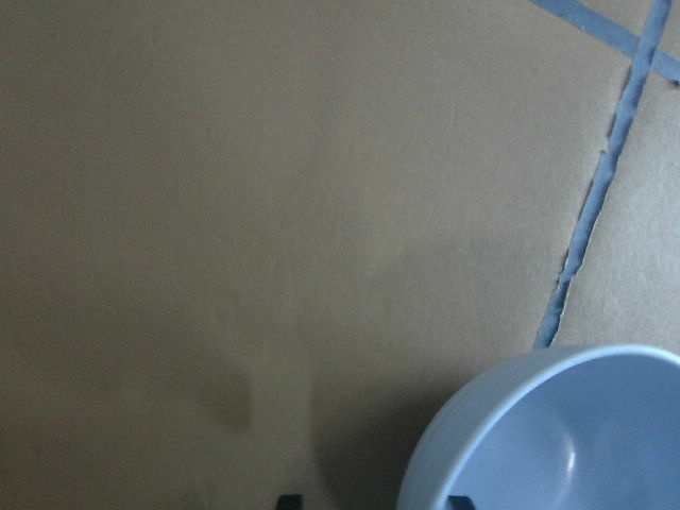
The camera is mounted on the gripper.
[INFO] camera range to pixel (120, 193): 170mm.
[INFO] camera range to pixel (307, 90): 182mm.
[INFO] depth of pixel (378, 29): 187mm.
